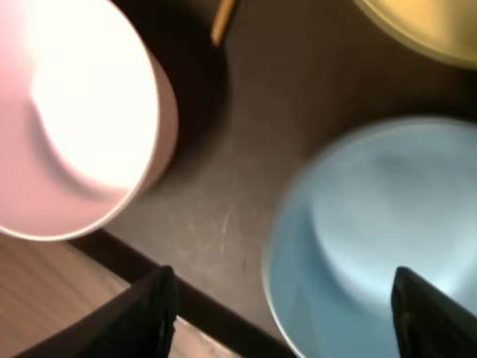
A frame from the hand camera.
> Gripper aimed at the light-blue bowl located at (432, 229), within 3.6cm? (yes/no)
No.
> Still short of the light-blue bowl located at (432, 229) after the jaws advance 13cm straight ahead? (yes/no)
No.
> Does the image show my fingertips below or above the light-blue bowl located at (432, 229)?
Below.
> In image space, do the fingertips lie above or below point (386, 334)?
Above.
